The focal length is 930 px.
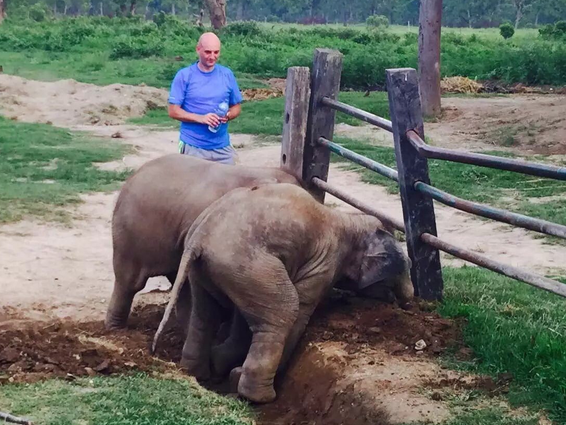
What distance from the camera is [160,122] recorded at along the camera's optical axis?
55.1 feet

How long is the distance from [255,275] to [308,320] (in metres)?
0.59

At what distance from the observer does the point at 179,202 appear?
5.40 metres

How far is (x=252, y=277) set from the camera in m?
4.77

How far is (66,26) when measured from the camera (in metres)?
38.4

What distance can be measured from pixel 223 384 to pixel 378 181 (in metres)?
6.22

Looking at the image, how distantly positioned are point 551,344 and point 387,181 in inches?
262

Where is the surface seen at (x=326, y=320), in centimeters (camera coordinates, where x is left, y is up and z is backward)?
(-25, -62, -535)

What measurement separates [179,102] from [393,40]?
27.7 metres

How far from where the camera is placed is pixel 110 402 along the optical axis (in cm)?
417

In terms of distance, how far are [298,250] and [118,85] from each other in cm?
1481

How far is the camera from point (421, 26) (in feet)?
57.3

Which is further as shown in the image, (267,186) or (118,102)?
(118,102)

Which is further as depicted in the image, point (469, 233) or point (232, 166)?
point (469, 233)

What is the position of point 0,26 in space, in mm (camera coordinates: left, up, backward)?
(11974, 7878, -39589)

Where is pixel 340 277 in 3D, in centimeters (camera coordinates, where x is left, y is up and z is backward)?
(-34, -38, -546)

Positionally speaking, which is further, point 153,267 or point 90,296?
point 90,296

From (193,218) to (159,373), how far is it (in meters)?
0.95

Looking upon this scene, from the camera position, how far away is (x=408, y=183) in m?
5.59

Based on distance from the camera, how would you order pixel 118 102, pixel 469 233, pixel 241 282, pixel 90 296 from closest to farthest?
pixel 241 282, pixel 90 296, pixel 469 233, pixel 118 102

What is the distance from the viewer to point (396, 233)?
321 inches

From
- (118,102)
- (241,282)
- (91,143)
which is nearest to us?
(241,282)

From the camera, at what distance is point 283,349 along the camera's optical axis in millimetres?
5014
